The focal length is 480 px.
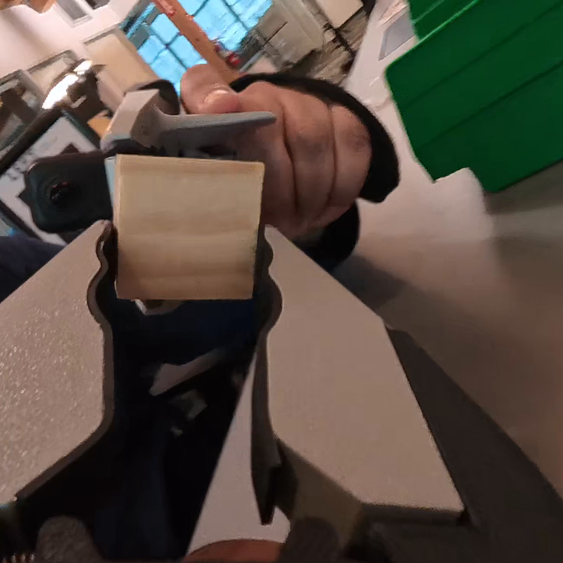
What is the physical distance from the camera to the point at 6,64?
431.3cm

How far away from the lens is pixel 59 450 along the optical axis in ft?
0.21

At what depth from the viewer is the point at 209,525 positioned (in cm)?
24.9

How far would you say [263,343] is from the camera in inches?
3.90

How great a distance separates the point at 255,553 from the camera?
0.21 meters

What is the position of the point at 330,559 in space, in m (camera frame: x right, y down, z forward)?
(0.004, 0.033, 0.060)

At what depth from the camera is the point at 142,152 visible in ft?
0.47

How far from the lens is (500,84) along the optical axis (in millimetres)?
268

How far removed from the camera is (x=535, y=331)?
8.68 inches

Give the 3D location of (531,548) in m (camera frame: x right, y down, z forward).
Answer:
(0.028, 0.032, 0.067)

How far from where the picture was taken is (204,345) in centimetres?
47.1
